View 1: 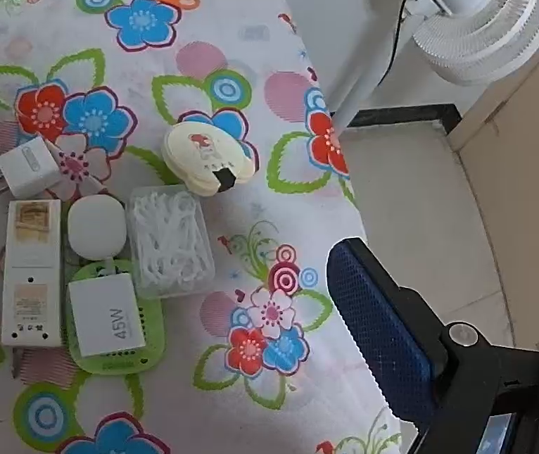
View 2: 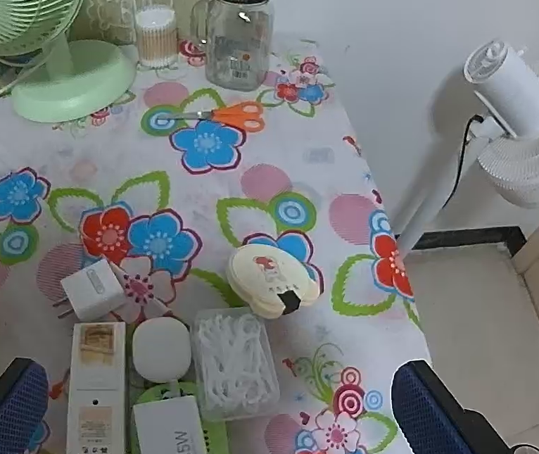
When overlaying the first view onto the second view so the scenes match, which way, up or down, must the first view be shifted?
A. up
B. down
B

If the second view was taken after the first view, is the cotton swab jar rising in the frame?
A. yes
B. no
B

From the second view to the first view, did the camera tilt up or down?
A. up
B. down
B

